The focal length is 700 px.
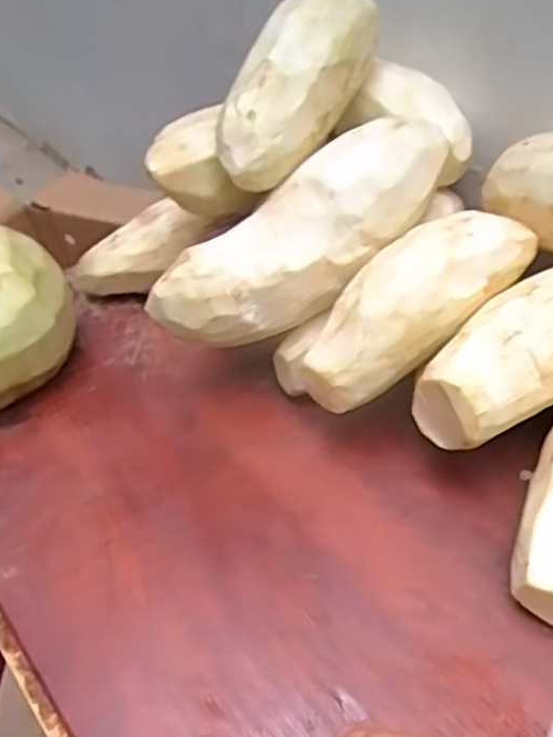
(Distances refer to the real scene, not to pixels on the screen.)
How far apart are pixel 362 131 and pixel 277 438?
0.185 meters

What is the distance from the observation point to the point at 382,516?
38.7cm

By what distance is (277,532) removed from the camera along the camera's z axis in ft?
1.287

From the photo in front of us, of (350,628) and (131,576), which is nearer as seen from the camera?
(350,628)

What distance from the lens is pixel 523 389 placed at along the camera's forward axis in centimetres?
34.8

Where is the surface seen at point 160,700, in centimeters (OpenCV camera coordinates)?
(-5.8, 16.5, 33.5)

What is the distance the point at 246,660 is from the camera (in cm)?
34.4

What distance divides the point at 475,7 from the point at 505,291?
0.183m

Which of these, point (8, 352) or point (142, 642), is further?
point (8, 352)

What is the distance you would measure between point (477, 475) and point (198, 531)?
16.6 centimetres

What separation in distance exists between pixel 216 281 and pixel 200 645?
0.197m

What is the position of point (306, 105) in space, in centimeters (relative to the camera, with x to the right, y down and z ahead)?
(1.8, -14.2, 40.3)

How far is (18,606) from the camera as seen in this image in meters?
0.385

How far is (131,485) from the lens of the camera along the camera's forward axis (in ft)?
1.417

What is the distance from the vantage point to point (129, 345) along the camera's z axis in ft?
1.691

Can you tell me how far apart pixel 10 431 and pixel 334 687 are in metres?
0.277

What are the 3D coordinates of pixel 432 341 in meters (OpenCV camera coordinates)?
(0.086, -0.014, 0.379)

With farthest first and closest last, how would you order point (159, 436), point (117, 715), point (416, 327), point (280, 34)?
1. point (159, 436)
2. point (280, 34)
3. point (416, 327)
4. point (117, 715)

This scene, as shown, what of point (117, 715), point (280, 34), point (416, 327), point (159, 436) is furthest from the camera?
point (159, 436)

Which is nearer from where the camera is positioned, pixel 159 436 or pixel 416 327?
pixel 416 327

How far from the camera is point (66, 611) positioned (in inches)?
14.89

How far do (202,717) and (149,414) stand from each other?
203mm

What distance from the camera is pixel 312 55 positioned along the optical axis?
0.410m
